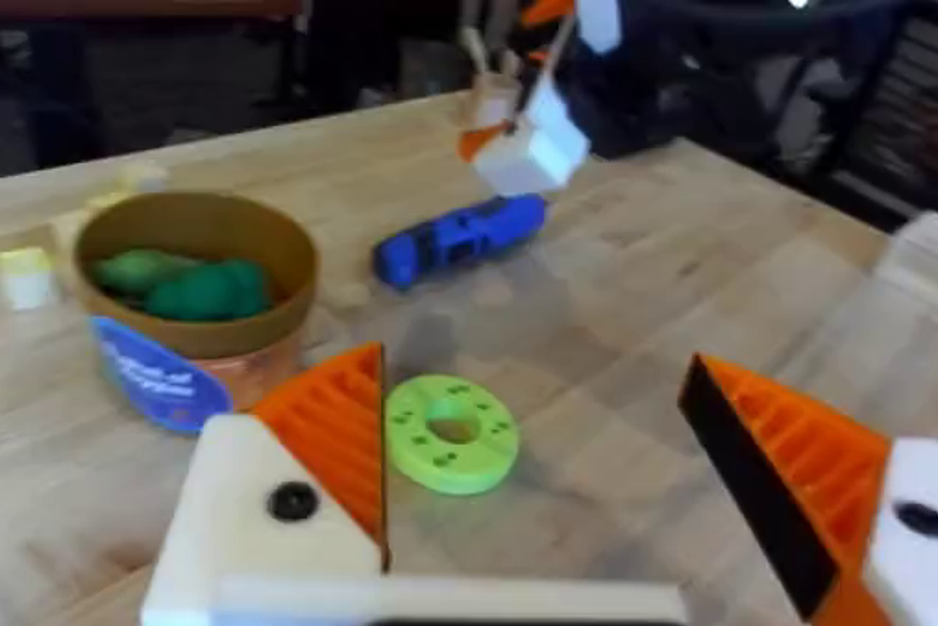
Depth comparison between the blue screwdriver and the yellow-orange bucket: which is farther?
The blue screwdriver lies farther out.
I need the width of the blue screwdriver.
5 cm, roughly.
